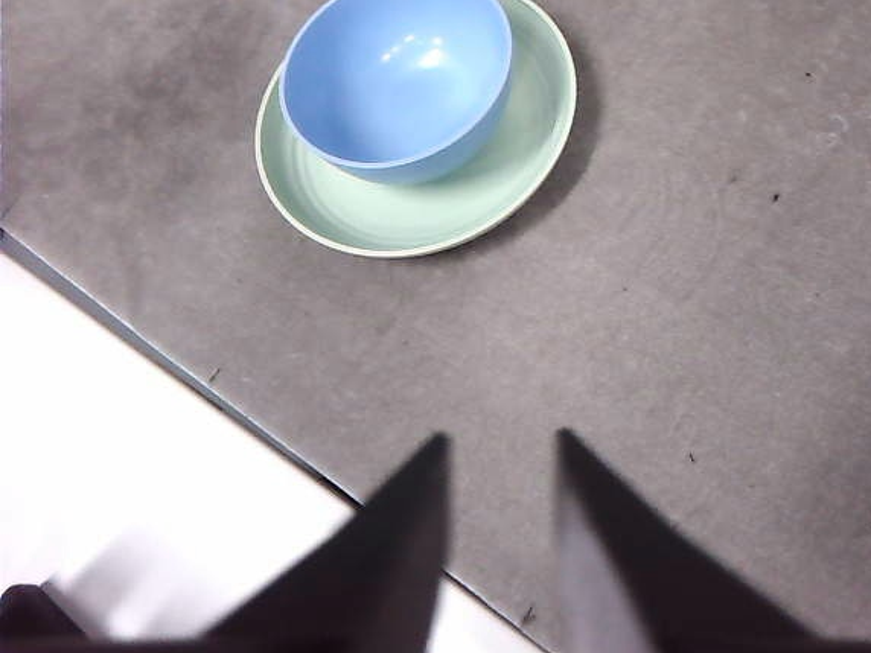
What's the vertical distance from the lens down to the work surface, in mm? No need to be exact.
It's 348 mm up.
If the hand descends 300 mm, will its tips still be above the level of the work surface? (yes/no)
no
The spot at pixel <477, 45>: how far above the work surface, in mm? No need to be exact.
Its height is 30 mm.
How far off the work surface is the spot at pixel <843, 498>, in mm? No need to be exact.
Its height is 0 mm.
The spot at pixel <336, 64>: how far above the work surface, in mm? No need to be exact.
It's 37 mm up.
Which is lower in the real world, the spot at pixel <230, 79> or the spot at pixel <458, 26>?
The spot at pixel <230, 79> is lower.
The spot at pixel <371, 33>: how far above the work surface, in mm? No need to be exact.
Its height is 36 mm.
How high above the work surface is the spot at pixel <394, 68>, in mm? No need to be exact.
It's 18 mm up.
